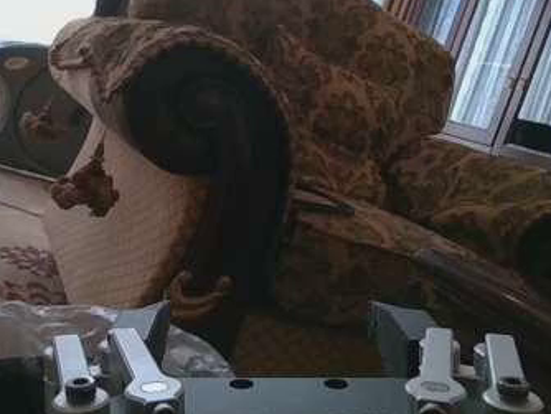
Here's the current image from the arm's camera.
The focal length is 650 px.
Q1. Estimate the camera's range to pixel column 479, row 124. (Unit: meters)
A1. about 3.170 m

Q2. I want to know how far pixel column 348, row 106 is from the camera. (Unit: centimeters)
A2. about 158.5 cm

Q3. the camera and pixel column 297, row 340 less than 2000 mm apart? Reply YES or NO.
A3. YES

